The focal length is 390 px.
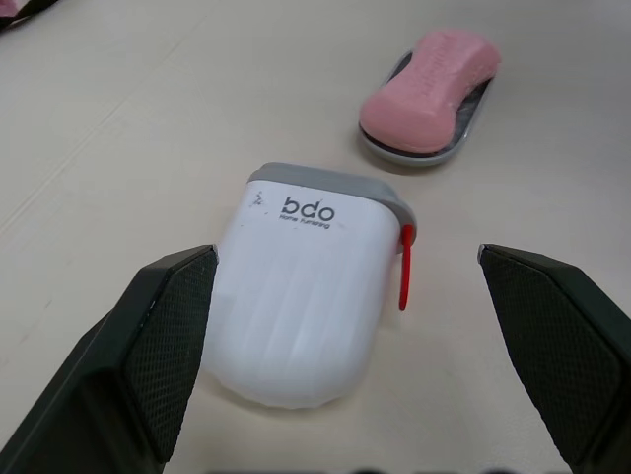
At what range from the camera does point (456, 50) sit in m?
0.192

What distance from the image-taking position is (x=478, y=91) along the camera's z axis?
20.7 cm

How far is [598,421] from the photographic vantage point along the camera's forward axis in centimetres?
6.0

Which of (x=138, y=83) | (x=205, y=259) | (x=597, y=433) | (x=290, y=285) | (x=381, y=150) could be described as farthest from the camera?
(x=138, y=83)

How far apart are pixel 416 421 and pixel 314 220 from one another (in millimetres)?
74

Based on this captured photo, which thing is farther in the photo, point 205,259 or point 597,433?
point 205,259

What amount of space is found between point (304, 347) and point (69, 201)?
0.158 meters

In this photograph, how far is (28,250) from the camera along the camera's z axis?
18.3 cm

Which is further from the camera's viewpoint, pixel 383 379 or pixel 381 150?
pixel 381 150

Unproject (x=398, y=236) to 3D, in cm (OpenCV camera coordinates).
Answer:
(3.0, 0.0, 14.7)

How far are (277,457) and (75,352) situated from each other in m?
0.088

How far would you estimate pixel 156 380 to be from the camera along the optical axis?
2.58 inches

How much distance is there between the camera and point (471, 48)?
0.193 m

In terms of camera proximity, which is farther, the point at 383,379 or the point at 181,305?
the point at 383,379

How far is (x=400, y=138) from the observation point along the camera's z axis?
18.0cm

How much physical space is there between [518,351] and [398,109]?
0.126m

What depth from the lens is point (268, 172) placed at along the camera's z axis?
15.4cm

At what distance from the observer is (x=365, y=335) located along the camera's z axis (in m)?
0.124

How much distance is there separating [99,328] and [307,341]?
0.213ft

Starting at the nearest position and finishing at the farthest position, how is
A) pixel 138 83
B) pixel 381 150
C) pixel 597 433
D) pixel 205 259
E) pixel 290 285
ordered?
pixel 597 433
pixel 205 259
pixel 290 285
pixel 381 150
pixel 138 83

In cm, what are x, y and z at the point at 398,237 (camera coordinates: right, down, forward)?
(3.1, 0.0, 14.7)

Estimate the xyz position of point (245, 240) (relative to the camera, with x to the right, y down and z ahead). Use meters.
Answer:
(-0.026, 0.001, 0.139)
